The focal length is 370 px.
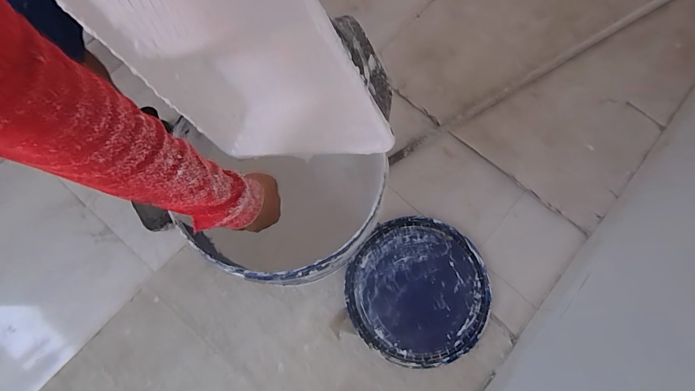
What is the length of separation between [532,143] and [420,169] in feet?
0.966

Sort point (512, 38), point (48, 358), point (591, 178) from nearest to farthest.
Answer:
point (48, 358) → point (591, 178) → point (512, 38)

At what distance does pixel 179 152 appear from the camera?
328mm

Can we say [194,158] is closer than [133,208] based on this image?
Yes

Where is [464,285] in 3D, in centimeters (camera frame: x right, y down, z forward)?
(26.0, 19.9, 80.4)

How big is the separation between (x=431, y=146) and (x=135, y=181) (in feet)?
2.327

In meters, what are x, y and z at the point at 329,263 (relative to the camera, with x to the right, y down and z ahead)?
(-0.024, 0.092, 0.494)

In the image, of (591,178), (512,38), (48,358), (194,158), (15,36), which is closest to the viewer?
(15,36)

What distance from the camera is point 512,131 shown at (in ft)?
3.000

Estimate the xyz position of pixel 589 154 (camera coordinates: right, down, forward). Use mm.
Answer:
(611, -102, 908)

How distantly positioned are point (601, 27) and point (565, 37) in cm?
11.2

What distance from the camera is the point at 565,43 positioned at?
0.955 meters

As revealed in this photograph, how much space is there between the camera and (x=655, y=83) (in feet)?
3.195

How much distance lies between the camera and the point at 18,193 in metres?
0.861

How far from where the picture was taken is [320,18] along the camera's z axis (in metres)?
0.297

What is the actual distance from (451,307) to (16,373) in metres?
0.899

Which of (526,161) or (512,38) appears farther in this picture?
(512,38)

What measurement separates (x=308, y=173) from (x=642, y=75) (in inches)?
37.31

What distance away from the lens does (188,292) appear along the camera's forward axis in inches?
31.16

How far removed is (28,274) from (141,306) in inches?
10.16

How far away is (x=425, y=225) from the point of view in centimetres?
84.0

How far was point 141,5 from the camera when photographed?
38.1 centimetres

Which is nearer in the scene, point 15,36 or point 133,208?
point 15,36
